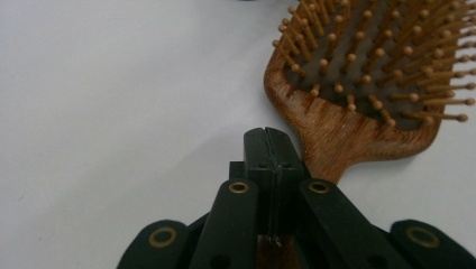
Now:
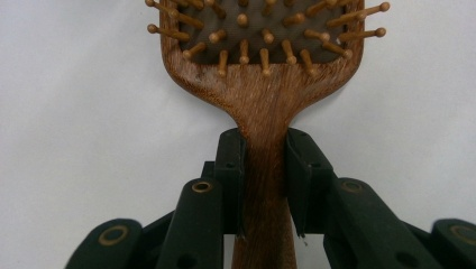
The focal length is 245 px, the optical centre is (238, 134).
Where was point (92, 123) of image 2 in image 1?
[185, 137]
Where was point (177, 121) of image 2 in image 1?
hidden
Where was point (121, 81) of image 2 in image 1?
[220, 107]
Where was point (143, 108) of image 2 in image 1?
[235, 132]
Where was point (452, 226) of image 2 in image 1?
on the gripper
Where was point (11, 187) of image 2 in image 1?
[89, 182]
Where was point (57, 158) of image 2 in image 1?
[143, 163]
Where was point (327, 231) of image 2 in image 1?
on the gripper
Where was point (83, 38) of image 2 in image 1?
[195, 70]
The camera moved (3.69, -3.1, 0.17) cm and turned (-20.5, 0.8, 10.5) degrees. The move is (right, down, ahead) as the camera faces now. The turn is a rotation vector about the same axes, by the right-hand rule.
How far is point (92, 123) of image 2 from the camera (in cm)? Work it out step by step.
Same point in image 1: (185, 137)
Lens distortion: small
Without the rotation = (185, 137) rotated by (20.5, -0.8, -10.5) degrees = (172, 57)
Shift in x = 172 − 92 = 80 px
Pixels from centre = 172 − 238 = -66 px
Depth = (focal length × move right − pixels from centre × move ahead) / shift = (245 × 3.69 − (-66) × 0.17) / 80 = (904.05 − (-11.22)) / 80 = 915.27 / 80 = 11.4 cm
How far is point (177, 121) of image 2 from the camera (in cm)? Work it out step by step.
Same point in image 1: hidden, so can't triangulate
Estimated depth ≈ 11.1 cm
